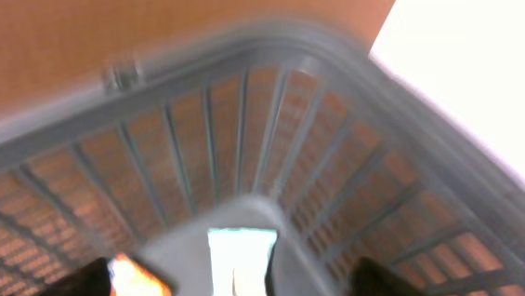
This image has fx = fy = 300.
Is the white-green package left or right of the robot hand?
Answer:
right
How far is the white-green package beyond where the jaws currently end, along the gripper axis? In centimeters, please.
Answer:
23.9
